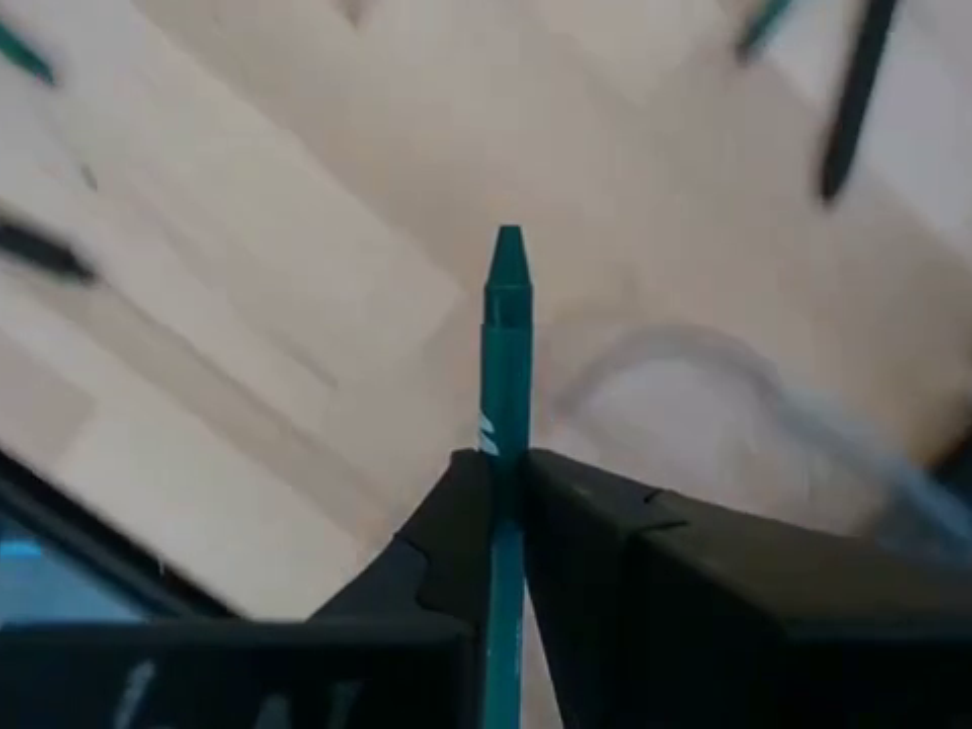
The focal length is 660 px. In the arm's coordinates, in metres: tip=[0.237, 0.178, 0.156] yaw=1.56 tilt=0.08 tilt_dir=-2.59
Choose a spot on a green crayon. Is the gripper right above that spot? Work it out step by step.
Green crayon: at (505, 385)
Where the gripper would land: (494, 291)
Error right in the image ≈ -0.001 m
Error up in the image ≈ 0.017 m (measured in the arm's xy plane; from this camera angle, the point appears below the landing spot)
Image right, in the arm's axes = (cos(yaw), sin(yaw)) = (cos(1.56), sin(1.56)) = (0.011, 1.000)
Image up, in the arm's axes = (-sin(yaw), cos(yaw)) = (-1.000, 0.011)
Move = error right × image right + error up × image up = -0.001 × (0.011, 1.000) + 0.017 × (-1.000, 0.011) = (-0.017, -0.001) m
New position = tip + move = (0.237, 0.178) + (-0.017, -0.001) = (0.220, 0.177) m
Length of the move = √((-0.017)² + (-0.001)²) = 0.017 m
Lined up (within 0.02 m)? 0.017 < 0.02, so yes
